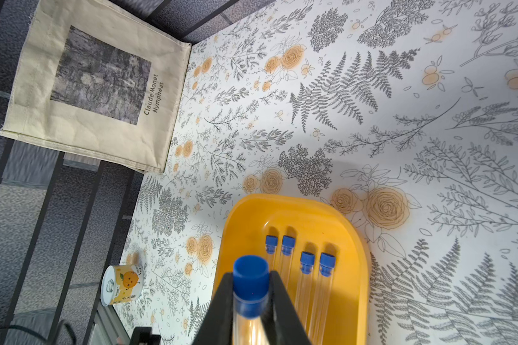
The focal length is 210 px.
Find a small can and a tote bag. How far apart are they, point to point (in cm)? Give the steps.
Small can: at (122, 285), depth ≈ 46.0 cm
Tote bag: at (98, 80), depth ≈ 48.7 cm
Gap in the image plane ≈ 43.1 cm
Depth gap = 48.7 − 46.0 = 2.7 cm
Distance = √(gap in the image plane² + depth gap²) = √(43.1² + 2.7²) = 43.2 cm
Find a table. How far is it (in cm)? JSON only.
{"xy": [368, 119], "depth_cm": 24.7}
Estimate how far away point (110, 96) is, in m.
0.501
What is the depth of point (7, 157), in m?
0.488
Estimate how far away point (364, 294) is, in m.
0.156
